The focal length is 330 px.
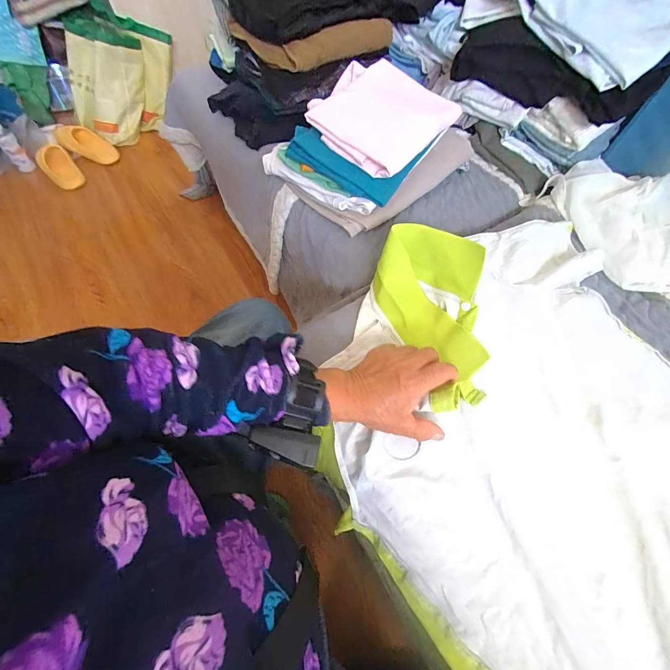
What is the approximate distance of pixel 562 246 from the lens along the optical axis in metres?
0.517

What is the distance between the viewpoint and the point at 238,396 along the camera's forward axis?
294 millimetres

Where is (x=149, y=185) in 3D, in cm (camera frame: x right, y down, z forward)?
(-73.1, -59.0, 131.9)

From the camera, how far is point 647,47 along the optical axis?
0.492 m

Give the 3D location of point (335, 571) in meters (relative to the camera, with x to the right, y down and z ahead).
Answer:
(0.001, 0.466, 0.660)

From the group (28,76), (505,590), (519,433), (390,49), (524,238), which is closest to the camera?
(505,590)

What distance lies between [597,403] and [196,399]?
0.446m

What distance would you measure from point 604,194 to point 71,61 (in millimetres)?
2054

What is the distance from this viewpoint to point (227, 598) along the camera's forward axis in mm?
216

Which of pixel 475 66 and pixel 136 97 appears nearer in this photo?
pixel 475 66

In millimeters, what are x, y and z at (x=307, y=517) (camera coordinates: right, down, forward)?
(-57, 375, 688)

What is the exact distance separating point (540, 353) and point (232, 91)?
80.3 centimetres

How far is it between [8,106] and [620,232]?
2117 millimetres

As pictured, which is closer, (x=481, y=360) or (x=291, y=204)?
(x=481, y=360)

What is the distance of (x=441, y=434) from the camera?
0.369 m

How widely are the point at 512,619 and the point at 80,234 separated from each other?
146.0 centimetres

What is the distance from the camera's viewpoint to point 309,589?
30.7cm

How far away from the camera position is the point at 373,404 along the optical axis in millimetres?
348

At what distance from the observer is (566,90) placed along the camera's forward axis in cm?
55.3

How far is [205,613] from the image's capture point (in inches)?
7.83

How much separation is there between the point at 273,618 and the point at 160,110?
192.4 cm

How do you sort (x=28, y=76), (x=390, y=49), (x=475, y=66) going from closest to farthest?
(x=475, y=66), (x=390, y=49), (x=28, y=76)

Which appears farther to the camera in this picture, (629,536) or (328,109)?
(328,109)
